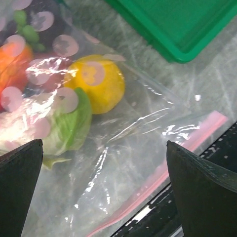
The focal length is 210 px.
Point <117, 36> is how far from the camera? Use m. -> 0.347 meters
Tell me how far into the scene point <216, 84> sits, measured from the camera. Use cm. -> 35.8 centimeters
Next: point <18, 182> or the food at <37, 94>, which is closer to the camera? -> point <18, 182>
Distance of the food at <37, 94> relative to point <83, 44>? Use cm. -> 7.2 centimeters
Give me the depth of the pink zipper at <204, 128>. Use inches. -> 8.3 inches
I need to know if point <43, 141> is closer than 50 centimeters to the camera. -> yes
